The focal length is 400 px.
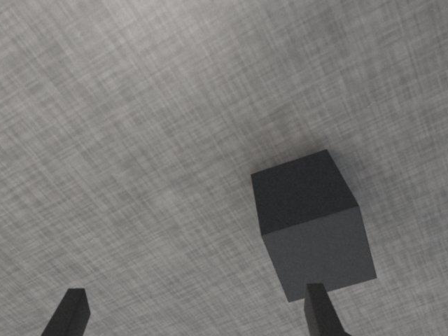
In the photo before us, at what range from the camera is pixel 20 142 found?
0.318 m

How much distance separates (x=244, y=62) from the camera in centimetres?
29.2

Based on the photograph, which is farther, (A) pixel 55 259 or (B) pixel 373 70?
(A) pixel 55 259

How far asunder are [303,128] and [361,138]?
48 millimetres

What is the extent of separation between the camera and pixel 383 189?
0.349 m

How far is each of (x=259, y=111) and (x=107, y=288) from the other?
0.765 feet

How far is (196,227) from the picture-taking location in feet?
1.191

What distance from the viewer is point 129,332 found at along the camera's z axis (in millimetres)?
429

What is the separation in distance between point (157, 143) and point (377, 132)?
0.581 feet

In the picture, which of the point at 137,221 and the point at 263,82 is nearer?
the point at 263,82

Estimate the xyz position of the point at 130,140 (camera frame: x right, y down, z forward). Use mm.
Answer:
(-75, -22, 320)

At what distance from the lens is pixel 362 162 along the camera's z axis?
33.5 cm

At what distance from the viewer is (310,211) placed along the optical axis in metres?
0.268

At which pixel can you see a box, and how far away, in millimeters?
(311, 225), 261 millimeters

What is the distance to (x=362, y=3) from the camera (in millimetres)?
275

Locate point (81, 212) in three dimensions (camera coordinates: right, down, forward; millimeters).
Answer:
(-126, 39, 352)

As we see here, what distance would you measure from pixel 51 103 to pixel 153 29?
9.7 centimetres
